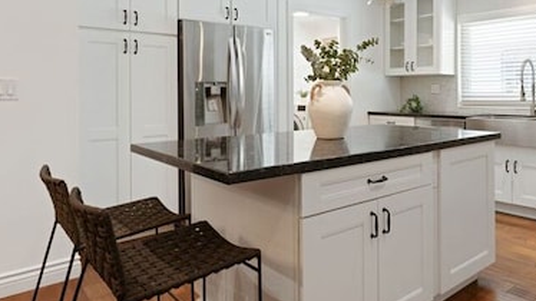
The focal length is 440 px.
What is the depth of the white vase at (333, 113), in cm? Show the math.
Endpoints: (330, 80), (330, 140)
Real span ≈ 31.6 cm
Span in the image = 140 - 80 = 60 px
Distance = focal length · real span / span in the image = 440 · 31.6 / 60 = 231.7 cm
